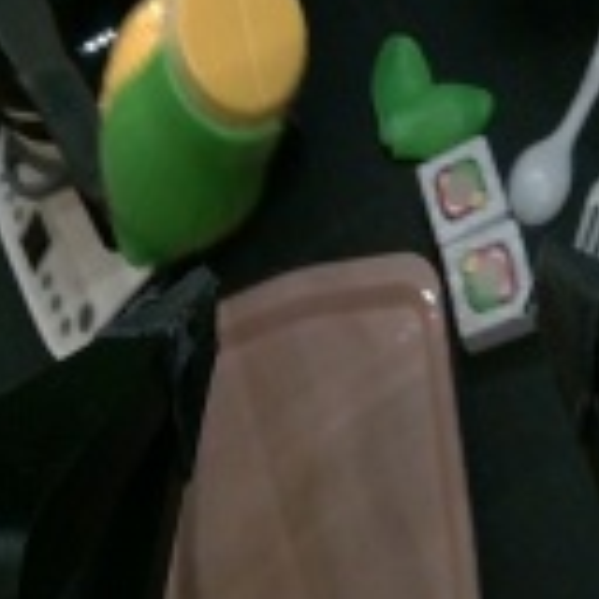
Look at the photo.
Which is closer to the camera if you compare the spot at pixel column 470, row 156 and the spot at pixel column 343, row 114?
[A] the spot at pixel column 343, row 114
[B] the spot at pixel column 470, row 156
B

How far away does the spot at pixel column 245, row 414 sit from the point where this was shot?
[A] 58.6 cm
[B] 85.0 cm
[C] 40.4 cm
C

Please report the distance between the lens and the spot at pixel column 503, row 166.
[A] 61.8 cm
[B] 24.5 cm
[C] 15.5 cm
[D] 38.9 cm
D

What is the depth value of the spot at pixel column 432, row 255?
[A] 39.0 cm
[B] 81.1 cm
[C] 350.3 cm
[D] 168.6 cm
A

Quick one: depth of the spot at pixel column 484, row 470?
[A] 35.0 cm
[B] 56.8 cm
[C] 92.2 cm
A

